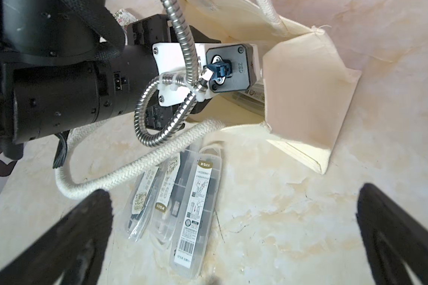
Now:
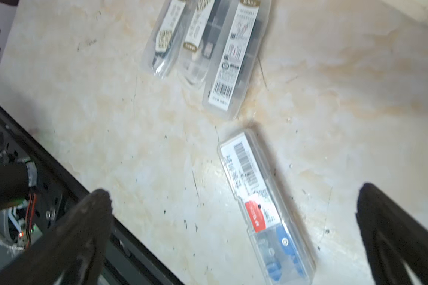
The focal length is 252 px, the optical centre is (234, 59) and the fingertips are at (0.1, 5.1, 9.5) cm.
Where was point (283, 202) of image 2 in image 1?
out of view
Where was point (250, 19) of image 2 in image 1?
[206, 178]
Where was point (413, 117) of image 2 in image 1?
[330, 253]
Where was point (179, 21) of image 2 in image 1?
[152, 184]
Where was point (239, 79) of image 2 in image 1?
[199, 234]
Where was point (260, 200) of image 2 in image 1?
out of view
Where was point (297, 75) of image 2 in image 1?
[245, 225]
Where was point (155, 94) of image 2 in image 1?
[129, 259]
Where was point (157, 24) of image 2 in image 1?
[135, 187]
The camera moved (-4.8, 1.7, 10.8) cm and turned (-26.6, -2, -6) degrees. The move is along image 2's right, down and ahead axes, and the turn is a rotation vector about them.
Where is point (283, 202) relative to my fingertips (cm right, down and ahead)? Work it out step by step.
In image 1: out of view, so can't triangulate
Depth by eye ≈ 22.4 cm
Right of the camera ≈ 4.3 cm
Down from the camera ≈ 11.9 cm
From the fingertips = (right, down, depth) - fingertips = (4.3, 11.9, 22.4) - (0.1, 5.1, 9.5) = (4.2, 6.8, 12.9) cm
Between the fingers? no
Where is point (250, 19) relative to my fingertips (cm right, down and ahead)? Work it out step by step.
In image 1: (206, 178)
Lens distortion: small
Without the rotation = (206, 178) rotated by (26.6, 2, 6) degrees = (212, 50)
Shift in x = 212 - 250 = -38 px
Pixels from centre = 212 - 234 = -22 px
Depth = (focal length · move right - pixels from centre · move ahead) / shift = (252 · (-4.8) - (-22) · 10.8) / (-38) = (-1209.6 - (-237.6)) / (-38) = -972 / (-38) = 25.6 cm
Right of the camera ≈ 1.6 cm
Down from the camera ≈ -3.8 cm
From the fingertips = (right, down, depth) - fingertips = (1.6, -3.8, 25.6) - (0.1, 5.1, 9.5) = (1.5, -8.9, 16.1) cm
Between the fingers? no
